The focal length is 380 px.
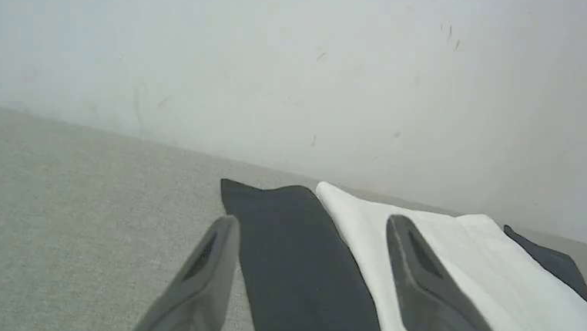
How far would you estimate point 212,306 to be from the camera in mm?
84

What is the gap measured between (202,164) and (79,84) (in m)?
0.259

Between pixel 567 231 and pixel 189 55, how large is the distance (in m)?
0.765

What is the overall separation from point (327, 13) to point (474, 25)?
7.99 inches

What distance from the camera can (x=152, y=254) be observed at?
11.13 inches

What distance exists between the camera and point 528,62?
1.708 feet

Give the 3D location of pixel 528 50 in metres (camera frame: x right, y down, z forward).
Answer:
(0.335, -0.165, 0.512)

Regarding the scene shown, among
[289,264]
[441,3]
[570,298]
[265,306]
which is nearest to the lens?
[265,306]

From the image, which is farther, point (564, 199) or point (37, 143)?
point (564, 199)

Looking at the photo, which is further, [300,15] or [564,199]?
[564,199]

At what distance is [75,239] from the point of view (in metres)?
0.278

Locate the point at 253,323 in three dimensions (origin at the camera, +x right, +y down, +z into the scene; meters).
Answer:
(-0.026, 0.104, 0.250)

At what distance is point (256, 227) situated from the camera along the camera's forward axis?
33.3 centimetres

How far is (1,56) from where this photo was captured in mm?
529

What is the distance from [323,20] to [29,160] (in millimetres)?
361

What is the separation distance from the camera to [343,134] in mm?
587

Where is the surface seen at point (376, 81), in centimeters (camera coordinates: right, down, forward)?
(11.9, -12.1, 54.1)

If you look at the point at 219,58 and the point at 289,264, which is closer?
the point at 289,264

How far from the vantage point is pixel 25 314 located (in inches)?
8.74

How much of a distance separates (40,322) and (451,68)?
0.533 meters

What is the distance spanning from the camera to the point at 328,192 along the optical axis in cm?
40.0

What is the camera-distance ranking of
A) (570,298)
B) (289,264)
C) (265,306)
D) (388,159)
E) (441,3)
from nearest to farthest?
(265,306), (289,264), (570,298), (441,3), (388,159)
